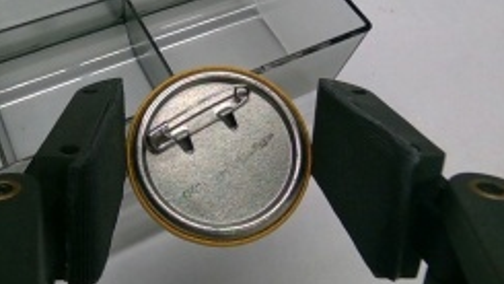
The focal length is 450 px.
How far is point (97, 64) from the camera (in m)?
0.176
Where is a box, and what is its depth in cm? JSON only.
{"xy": [11, 58], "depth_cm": 17.0}
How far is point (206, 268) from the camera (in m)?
0.143
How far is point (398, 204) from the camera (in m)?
0.074
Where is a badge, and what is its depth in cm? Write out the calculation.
Pixel: (219, 155)
Opposite edges: (128, 156), (309, 156)
Apparent size = 309 - 128 = 181 px
True size ~ 4.0 cm
Depth = focal length * true size / apparent size = 450 * 4.0 / 181 = 9.9 cm
